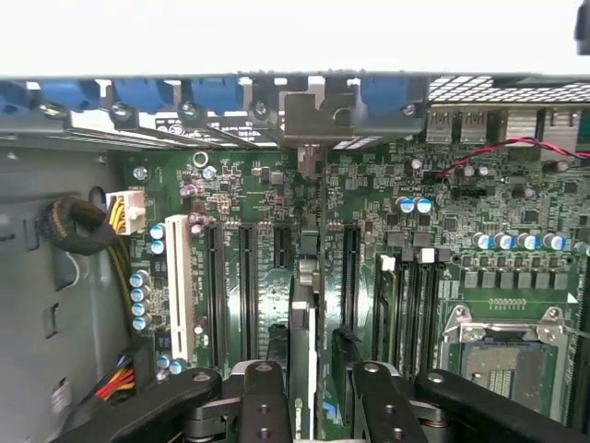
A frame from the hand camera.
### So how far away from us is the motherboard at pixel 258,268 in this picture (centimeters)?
22.0 cm, roughly.

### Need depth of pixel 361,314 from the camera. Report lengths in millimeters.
Its depth is about 220 mm.

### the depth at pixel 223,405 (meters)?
That's 0.093 m.

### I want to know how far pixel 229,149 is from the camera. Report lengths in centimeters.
Estimated at 21.3 cm.

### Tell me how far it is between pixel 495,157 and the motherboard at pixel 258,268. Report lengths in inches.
5.9 in

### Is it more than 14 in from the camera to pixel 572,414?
No.

